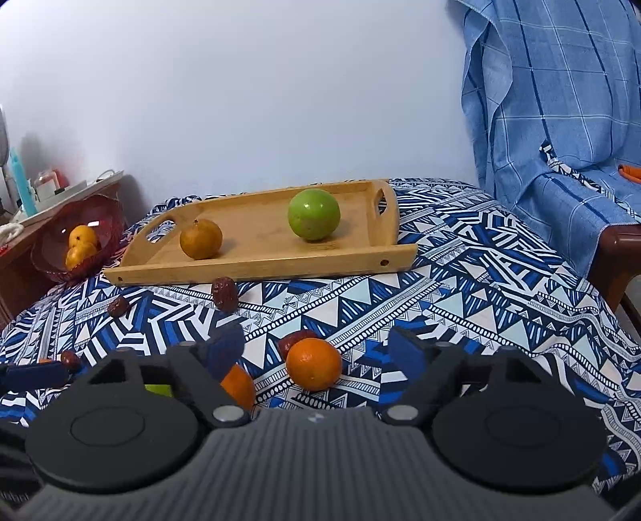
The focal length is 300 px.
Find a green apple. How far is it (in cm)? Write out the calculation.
Pixel: (313, 215)
Edge pixels: (305, 189), (322, 240)
Size in the image = √((322 − 305)² + (240 − 189)²) = 54 px
Actual size ≈ 5.9 cm
Distance from the camera = focal length × actual size ÷ size in the image = 300 × 5.9 ÷ 54 = 32.8 cm
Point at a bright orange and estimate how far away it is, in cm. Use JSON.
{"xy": [313, 364], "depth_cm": 17.4}
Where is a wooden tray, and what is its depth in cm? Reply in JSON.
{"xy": [352, 263], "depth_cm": 27.6}
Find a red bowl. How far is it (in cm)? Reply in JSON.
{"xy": [107, 216], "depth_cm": 49.3}
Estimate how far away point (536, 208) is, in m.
0.454
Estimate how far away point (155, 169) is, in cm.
73.6
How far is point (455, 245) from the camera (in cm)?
32.1
